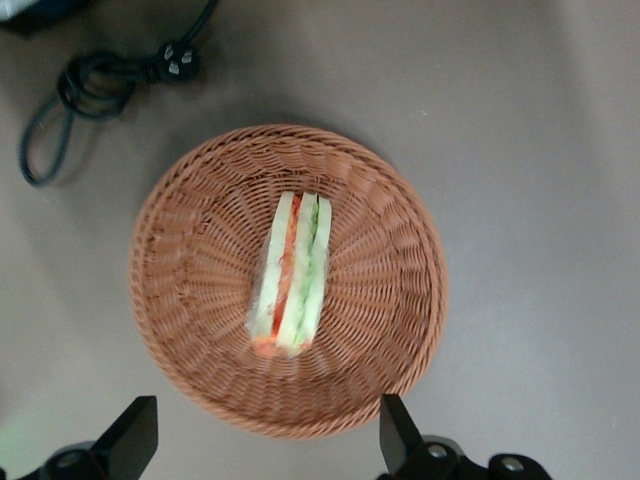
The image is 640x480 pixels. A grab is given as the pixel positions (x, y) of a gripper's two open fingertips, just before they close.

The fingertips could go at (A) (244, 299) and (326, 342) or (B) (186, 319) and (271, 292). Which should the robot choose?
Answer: A

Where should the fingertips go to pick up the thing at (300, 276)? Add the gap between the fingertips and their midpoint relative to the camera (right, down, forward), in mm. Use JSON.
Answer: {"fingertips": [[244, 299], [332, 333]], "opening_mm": 72, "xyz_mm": [-26, 55, 297]}

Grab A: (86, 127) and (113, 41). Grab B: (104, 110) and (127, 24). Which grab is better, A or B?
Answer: A

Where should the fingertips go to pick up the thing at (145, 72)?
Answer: [[136, 35], [141, 113]]

